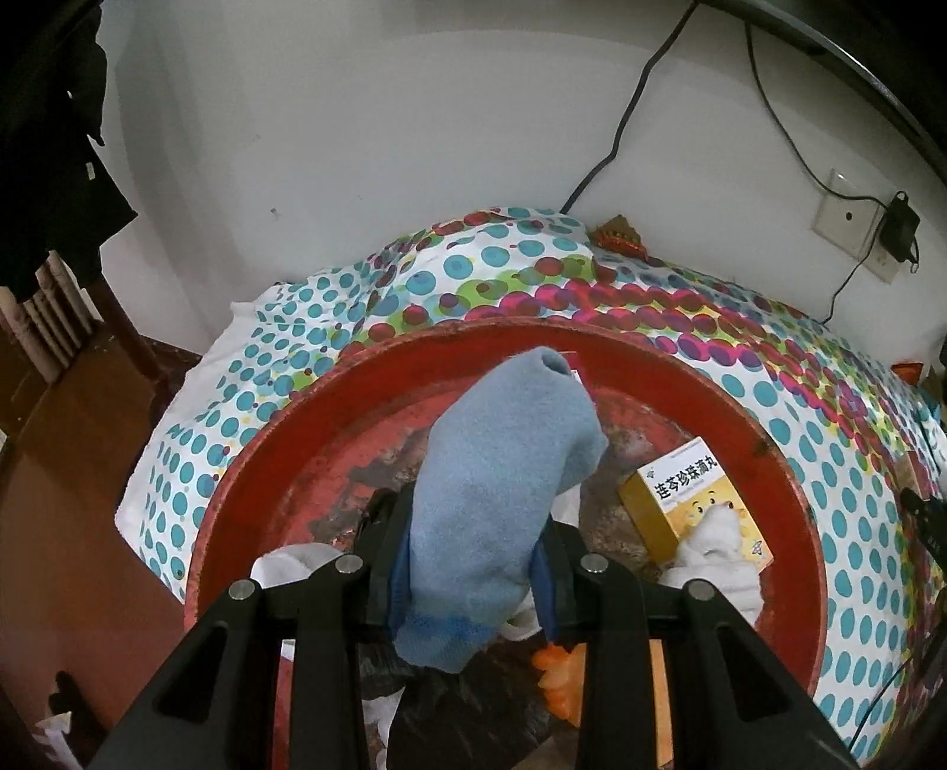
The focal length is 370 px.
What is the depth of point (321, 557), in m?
0.13
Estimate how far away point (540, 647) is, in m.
0.12
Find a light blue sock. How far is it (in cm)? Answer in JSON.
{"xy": [524, 437], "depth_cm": 9.8}
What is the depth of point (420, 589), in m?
0.09
